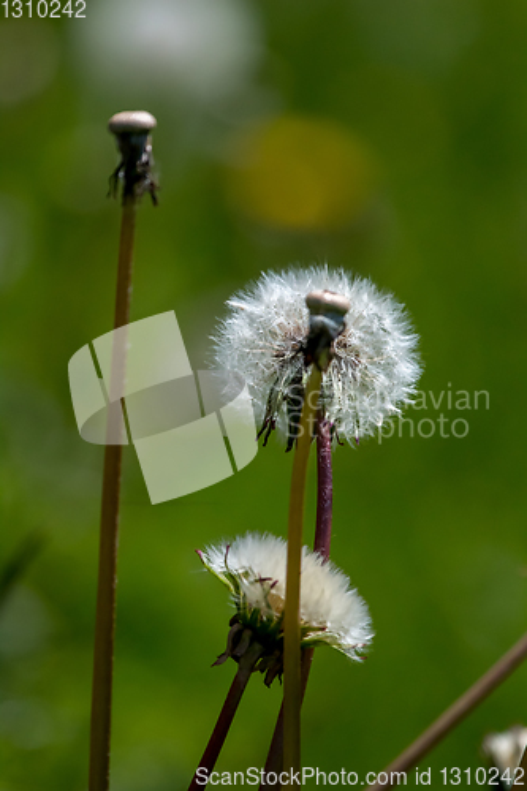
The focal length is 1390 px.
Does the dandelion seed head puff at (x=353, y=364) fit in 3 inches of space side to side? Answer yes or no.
yes
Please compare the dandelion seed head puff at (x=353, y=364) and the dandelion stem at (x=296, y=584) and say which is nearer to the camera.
the dandelion stem
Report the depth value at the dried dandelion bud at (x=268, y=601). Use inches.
11.5 inches
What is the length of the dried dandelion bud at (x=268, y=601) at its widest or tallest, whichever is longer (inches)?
1.6 inches
